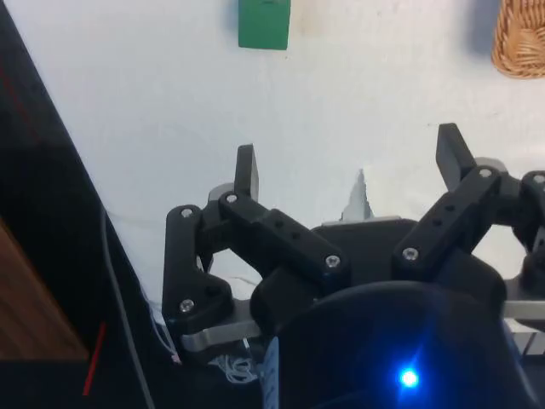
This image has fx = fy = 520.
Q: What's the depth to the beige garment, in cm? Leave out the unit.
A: not found
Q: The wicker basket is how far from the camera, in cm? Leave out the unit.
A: 52.5
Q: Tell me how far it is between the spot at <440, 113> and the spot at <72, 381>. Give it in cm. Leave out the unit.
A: 100.2
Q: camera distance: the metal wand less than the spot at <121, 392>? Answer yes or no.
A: not found
